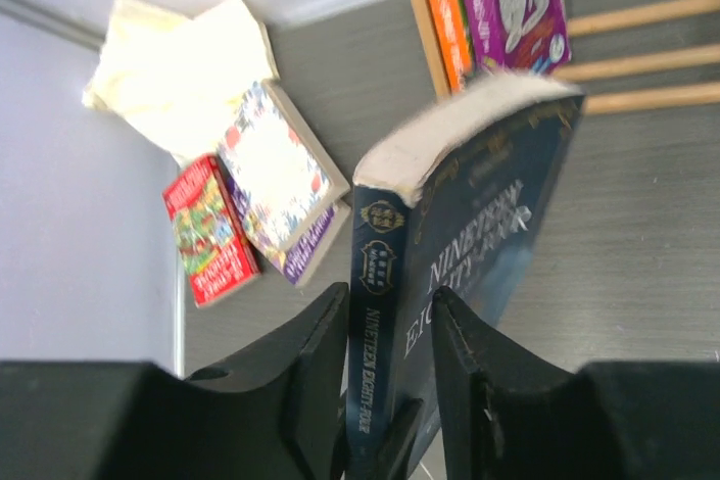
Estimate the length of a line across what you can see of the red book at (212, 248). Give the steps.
True span ≈ 20.1 cm
Edge pixels: (183, 171), (230, 292)
Apparent span = √((230 − 183)² + (292 − 171)²) = 130 px
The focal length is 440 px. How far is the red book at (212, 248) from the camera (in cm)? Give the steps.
Distance = focal length × true span / apparent span = 440 × 20.1 / 130 = 68.0 cm
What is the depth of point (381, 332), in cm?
13.8
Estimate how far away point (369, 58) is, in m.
0.58
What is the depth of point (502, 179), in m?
0.18
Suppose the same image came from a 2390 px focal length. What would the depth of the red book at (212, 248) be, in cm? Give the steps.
Distance = focal length × true span / apparent span = 2390 × 20.1 / 130 = 369.5 cm
